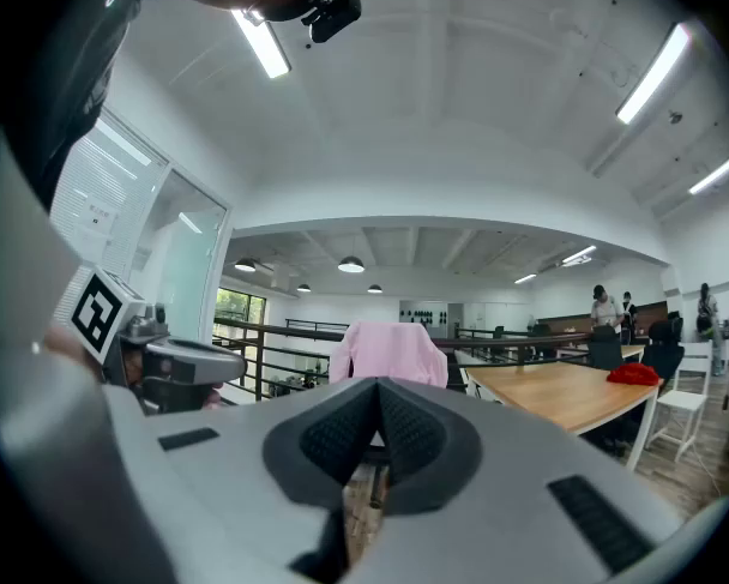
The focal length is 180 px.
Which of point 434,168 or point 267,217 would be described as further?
point 267,217

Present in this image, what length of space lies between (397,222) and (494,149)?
1.884 meters

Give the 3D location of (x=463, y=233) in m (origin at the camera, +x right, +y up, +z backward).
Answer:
(2.923, 1.747, -4.771)

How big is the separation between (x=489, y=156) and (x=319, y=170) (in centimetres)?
233.4

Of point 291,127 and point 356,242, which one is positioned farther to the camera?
point 356,242

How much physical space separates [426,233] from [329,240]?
3.185 m

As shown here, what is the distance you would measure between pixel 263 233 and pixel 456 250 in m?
5.639

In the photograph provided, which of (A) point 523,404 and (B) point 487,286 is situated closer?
(A) point 523,404

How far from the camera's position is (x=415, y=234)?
5128 millimetres

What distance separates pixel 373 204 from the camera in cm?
188.2

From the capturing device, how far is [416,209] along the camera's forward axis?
1767 mm

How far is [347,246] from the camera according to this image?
630.0cm

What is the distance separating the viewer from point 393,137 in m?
2.080

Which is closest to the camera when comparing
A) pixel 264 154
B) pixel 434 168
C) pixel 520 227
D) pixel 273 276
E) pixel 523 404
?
pixel 523 404

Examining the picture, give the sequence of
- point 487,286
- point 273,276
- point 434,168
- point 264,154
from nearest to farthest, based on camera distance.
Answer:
1. point 434,168
2. point 264,154
3. point 273,276
4. point 487,286

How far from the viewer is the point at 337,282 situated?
8058mm

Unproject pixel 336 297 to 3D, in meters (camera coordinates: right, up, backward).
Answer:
(-1.295, -0.278, -8.265)

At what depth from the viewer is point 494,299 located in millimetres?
6631

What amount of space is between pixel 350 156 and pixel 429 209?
1.390 meters

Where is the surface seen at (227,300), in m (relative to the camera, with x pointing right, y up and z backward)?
(-5.344, -0.346, -6.170)

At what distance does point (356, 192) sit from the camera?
1.969 metres

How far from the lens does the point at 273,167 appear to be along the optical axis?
7.957 feet

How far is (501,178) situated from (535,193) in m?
0.484
